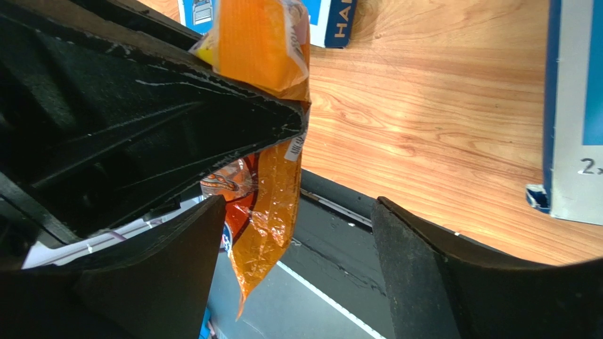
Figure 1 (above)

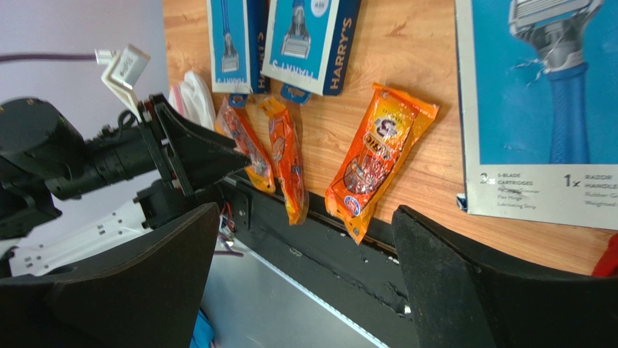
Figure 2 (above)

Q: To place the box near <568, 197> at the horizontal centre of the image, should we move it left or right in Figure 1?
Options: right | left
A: left
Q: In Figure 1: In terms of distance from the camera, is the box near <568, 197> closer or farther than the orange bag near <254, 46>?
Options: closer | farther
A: farther
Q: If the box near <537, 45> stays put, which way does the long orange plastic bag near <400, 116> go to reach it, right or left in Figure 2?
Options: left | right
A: right
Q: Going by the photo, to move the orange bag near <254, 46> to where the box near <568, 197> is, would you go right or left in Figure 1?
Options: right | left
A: right
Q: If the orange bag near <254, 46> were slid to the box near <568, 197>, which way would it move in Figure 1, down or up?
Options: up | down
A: down
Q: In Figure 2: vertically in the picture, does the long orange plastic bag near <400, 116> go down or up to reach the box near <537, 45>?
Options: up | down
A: up
